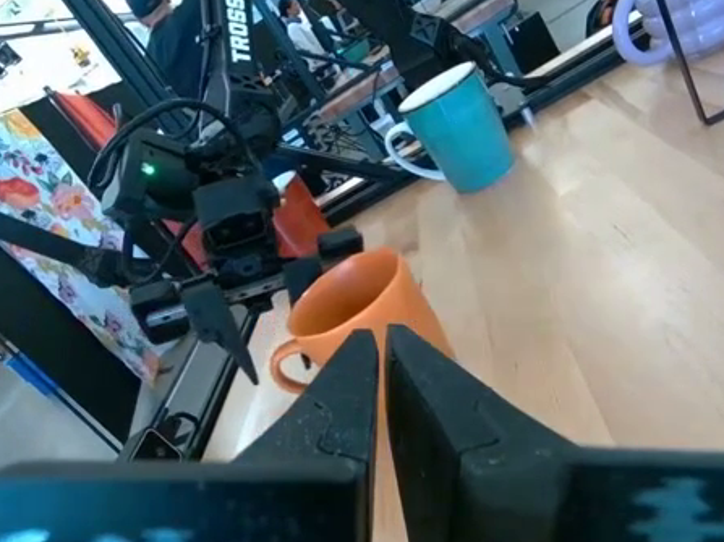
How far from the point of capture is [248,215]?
1.196 feet

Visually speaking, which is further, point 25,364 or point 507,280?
point 25,364

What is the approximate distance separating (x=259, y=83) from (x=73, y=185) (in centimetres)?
341.7

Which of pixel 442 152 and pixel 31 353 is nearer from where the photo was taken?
pixel 442 152

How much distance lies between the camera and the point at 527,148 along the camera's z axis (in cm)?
62.5

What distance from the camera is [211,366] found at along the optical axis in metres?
0.630

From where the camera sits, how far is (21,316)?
114.16 inches

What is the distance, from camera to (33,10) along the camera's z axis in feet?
13.466

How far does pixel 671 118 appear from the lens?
0.496 meters

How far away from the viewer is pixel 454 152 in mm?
586

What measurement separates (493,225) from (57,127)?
3668mm

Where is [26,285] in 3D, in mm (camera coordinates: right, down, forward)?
(-2012, 88, 3012)

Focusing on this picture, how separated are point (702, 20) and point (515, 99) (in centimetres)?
22.0

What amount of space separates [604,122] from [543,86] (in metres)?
0.176

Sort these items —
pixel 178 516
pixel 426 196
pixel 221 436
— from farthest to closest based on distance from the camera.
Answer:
pixel 426 196 → pixel 221 436 → pixel 178 516

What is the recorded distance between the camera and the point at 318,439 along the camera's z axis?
6.2cm

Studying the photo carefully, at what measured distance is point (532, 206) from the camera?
513 millimetres

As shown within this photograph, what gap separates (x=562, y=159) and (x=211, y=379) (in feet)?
1.485

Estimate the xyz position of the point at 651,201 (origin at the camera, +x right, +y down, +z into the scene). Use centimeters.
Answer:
(22.1, -5.3, 41.5)

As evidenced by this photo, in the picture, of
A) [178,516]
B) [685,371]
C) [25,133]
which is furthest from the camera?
[25,133]

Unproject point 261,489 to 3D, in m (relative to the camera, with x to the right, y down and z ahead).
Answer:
(-0.007, 0.014, 0.034)

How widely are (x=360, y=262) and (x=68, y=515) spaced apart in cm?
34.1

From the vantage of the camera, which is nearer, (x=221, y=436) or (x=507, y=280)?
(x=507, y=280)
